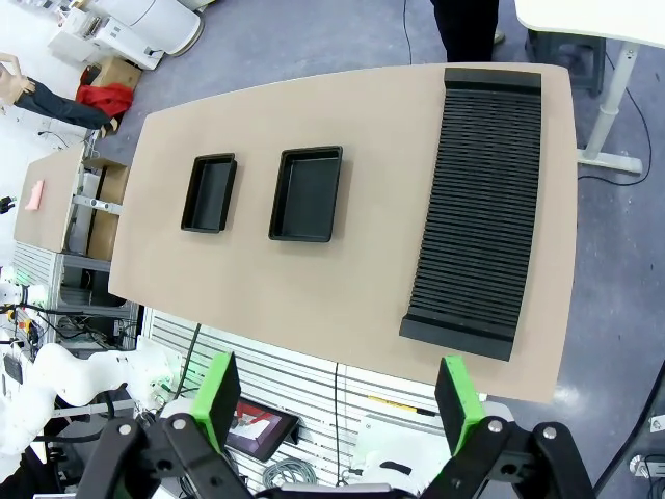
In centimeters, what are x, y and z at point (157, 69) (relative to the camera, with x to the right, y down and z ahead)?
(-148.4, -161.6, 260.6)

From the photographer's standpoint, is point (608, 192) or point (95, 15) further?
point (95, 15)

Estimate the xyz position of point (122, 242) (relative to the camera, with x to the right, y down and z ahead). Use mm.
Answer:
(-656, -54, 1027)

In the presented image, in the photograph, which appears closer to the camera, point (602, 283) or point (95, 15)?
point (602, 283)

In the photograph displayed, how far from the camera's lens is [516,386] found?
51.9cm

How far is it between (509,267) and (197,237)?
69.4cm

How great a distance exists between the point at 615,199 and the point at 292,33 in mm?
1975

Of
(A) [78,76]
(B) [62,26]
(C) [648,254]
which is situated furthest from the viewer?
(A) [78,76]

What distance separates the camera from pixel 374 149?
2.255 feet

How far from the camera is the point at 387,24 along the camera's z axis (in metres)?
1.713

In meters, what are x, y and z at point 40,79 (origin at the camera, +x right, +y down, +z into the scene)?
(-2.721, -1.678, 2.360)

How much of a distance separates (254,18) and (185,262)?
214.0 cm

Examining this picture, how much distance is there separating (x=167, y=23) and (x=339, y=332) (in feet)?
9.020

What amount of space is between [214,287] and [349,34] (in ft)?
5.521

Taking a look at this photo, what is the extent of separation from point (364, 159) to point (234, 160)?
0.312 metres

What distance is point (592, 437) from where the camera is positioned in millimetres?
1099

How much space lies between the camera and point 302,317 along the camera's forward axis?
2.331 ft

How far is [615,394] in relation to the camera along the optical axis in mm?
1088

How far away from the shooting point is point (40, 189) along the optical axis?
1.813 meters

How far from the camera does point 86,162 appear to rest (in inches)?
80.80

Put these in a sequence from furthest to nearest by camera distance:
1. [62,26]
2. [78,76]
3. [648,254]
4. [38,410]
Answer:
[78,76] > [62,26] > [648,254] > [38,410]

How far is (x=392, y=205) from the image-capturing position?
65.8cm
